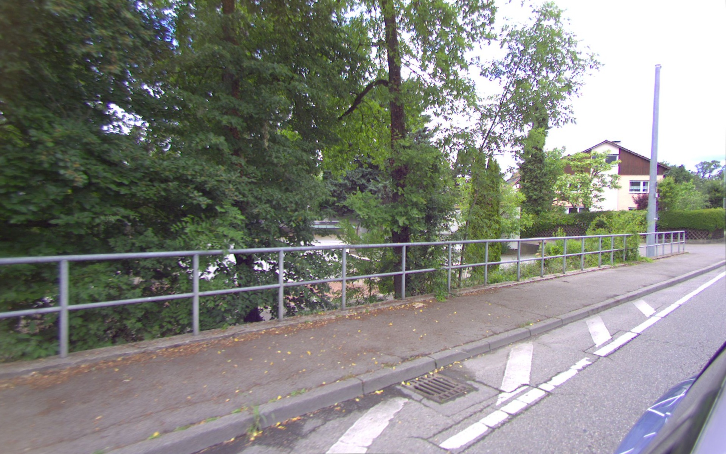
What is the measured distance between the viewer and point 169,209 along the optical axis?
5027 millimetres

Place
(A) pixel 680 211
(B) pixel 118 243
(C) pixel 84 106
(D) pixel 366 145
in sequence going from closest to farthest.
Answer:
(B) pixel 118 243 → (C) pixel 84 106 → (D) pixel 366 145 → (A) pixel 680 211

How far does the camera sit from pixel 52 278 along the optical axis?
12.9 feet

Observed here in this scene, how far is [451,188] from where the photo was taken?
25.2 feet

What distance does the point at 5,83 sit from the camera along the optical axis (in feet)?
11.5

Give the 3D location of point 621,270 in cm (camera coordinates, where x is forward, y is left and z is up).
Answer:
(1073, -753, -132)

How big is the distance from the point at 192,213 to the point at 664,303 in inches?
341

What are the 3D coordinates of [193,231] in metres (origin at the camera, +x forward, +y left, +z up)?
(4.63, 2.04, -0.11)

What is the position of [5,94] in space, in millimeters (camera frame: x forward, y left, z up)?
(3423, 3218, 1122)

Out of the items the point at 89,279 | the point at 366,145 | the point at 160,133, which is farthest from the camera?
the point at 366,145

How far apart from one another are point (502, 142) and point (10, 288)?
846 centimetres

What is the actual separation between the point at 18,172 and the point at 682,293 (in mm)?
11527

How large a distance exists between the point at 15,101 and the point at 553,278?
10.2 meters

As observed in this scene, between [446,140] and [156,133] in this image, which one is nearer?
[156,133]

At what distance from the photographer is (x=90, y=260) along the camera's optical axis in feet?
14.0

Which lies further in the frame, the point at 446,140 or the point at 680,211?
the point at 680,211

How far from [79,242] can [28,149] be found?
125 centimetres

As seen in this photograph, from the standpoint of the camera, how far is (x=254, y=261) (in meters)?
5.93

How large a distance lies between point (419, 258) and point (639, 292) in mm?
4682

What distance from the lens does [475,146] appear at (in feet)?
28.8

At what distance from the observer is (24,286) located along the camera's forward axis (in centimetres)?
388

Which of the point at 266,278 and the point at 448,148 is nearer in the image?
the point at 266,278

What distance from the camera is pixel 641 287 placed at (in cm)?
834
